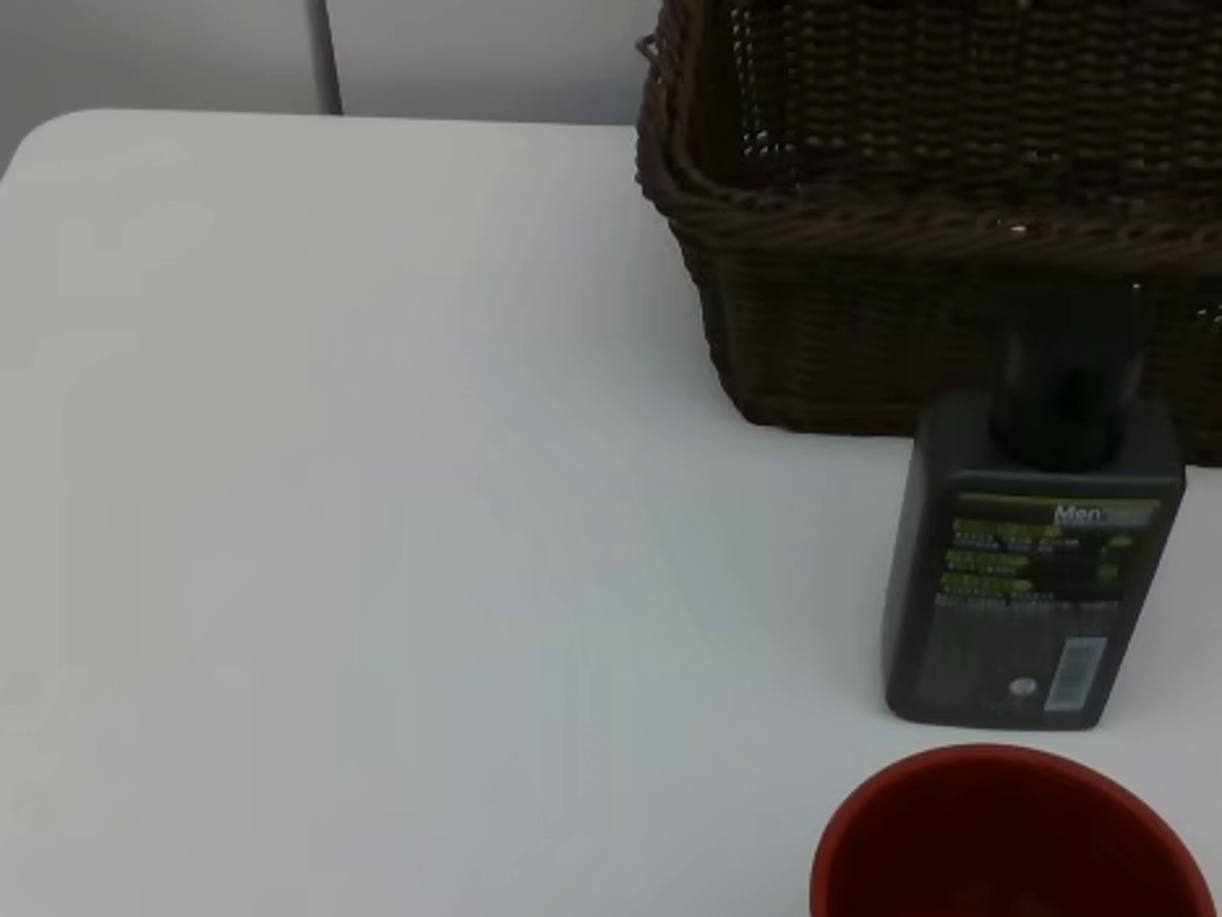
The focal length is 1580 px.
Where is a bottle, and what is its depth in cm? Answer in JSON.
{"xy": [1050, 476], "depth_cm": 39.8}
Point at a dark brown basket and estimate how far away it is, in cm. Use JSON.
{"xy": [865, 168], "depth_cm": 63.6}
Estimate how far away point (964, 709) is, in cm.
46.8
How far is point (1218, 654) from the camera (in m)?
0.492
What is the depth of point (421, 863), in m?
0.440
